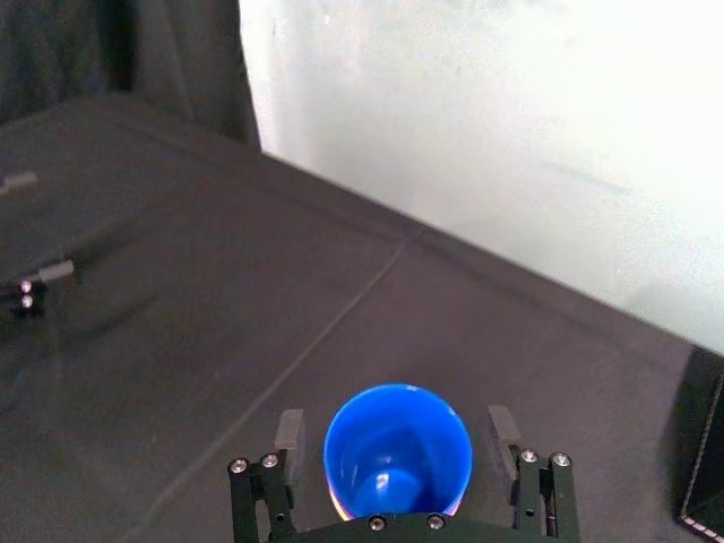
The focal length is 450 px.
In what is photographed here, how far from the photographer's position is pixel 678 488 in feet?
0.918

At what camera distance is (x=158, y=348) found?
0.358 m

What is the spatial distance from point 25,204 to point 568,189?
0.681 metres

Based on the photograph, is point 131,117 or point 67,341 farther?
point 131,117

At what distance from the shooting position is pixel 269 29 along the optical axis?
2.660ft

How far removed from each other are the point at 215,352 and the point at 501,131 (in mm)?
503

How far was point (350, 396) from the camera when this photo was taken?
1.074 ft

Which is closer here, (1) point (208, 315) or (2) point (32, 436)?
(2) point (32, 436)

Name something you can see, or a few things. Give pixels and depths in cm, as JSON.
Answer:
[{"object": "blue cup", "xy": [396, 454], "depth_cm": 24.8}]

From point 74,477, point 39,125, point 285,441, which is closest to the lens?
point 285,441

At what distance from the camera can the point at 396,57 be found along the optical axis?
2.221ft

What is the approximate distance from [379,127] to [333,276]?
0.455m

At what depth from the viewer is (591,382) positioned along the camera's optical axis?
1.090 feet

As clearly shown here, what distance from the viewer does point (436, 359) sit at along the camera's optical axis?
1.144 ft

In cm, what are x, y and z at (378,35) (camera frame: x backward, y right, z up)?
(-67.5, 1.8, 37.1)

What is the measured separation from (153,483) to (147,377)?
3.32 inches

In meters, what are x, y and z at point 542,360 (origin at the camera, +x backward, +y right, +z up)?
(-0.346, 0.137, -0.064)

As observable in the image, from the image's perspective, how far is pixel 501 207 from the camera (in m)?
0.713
